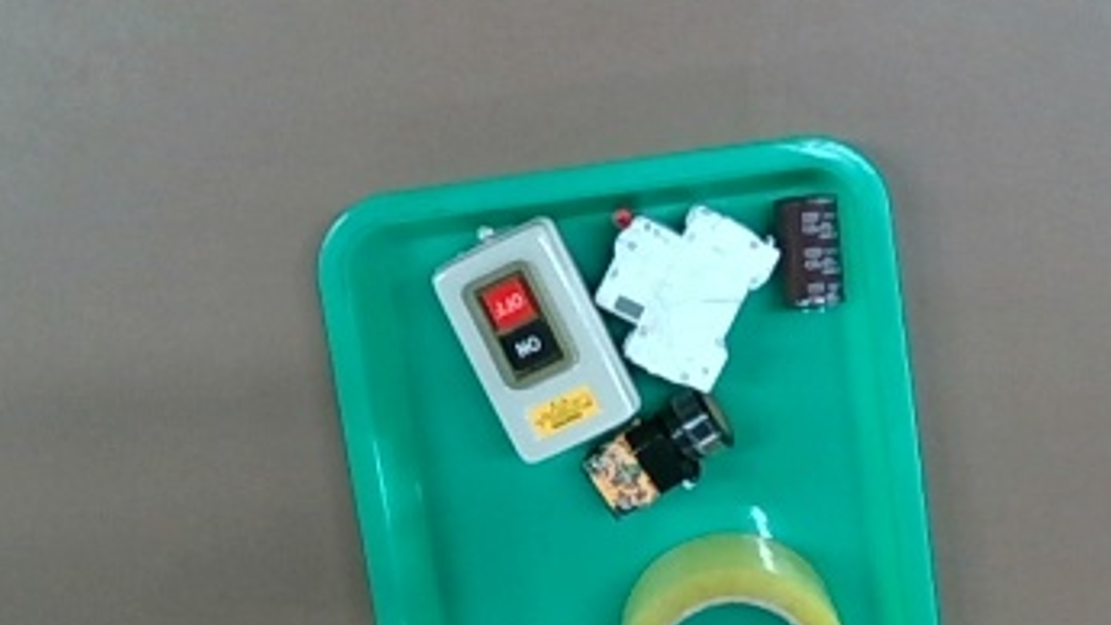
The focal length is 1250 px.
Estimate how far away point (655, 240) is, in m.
0.57
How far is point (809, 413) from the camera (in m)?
0.61
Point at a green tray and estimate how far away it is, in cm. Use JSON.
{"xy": [503, 568], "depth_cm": 61.8}
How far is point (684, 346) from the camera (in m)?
0.57
